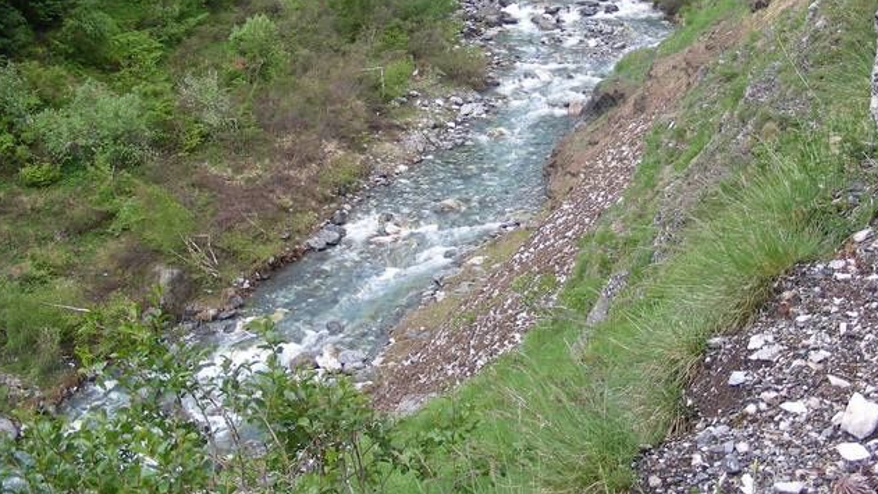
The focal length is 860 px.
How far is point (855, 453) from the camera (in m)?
4.883
